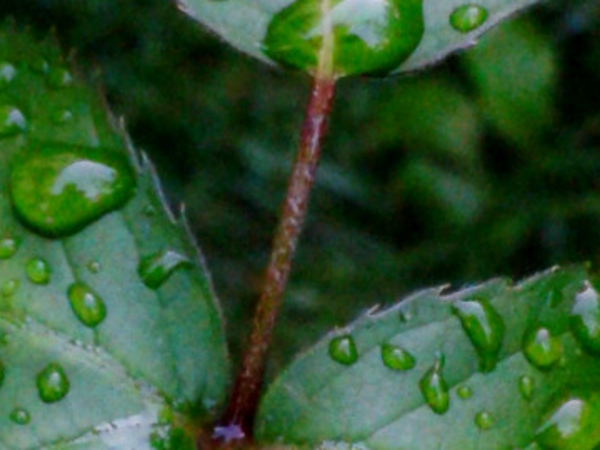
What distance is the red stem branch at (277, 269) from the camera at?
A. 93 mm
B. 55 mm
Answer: A
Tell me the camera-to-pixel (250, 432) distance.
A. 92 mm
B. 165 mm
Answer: A
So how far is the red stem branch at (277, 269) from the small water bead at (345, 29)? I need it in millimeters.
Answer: 13 mm
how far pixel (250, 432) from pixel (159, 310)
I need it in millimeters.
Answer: 8 mm
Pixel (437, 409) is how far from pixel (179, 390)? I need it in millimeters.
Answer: 13 mm
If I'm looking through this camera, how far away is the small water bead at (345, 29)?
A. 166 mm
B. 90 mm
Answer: B
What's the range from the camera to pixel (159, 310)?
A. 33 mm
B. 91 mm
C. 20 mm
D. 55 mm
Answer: B
